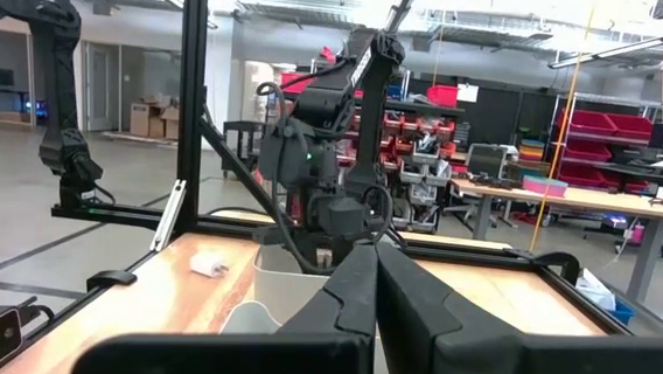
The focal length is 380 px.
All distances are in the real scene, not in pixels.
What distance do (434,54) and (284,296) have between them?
472.1cm

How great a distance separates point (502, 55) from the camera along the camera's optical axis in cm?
457.4

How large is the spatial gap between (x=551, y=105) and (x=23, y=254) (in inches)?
174.88

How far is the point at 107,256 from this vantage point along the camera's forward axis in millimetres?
2466

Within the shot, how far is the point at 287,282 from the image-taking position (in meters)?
0.440

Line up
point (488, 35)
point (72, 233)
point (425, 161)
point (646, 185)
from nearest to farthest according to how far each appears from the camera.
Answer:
point (425, 161) → point (72, 233) → point (646, 185) → point (488, 35)

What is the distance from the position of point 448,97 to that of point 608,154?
2.158 meters

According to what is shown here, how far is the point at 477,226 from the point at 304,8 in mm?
3388

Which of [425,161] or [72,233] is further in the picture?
[72,233]

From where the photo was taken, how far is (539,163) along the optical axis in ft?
8.422

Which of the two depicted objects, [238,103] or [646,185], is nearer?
[646,185]

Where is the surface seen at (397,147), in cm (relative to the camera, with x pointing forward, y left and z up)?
(222.8, -38.9, 23.0)

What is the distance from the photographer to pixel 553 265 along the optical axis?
0.764 m

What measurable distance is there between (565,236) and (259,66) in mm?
3980

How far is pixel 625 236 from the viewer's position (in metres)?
3.267

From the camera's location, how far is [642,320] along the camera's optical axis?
2254 mm

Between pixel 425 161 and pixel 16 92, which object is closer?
pixel 425 161

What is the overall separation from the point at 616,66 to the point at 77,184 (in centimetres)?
557.2

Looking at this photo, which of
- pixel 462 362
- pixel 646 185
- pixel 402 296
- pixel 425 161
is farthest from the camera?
pixel 646 185

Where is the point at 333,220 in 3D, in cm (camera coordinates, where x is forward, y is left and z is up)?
(48.0, -0.2, -4.2)

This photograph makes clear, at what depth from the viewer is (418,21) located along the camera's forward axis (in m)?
4.467

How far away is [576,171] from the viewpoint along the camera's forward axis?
3522 millimetres

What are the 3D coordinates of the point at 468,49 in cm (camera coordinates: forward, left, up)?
(459.5, -167.5, 167.5)
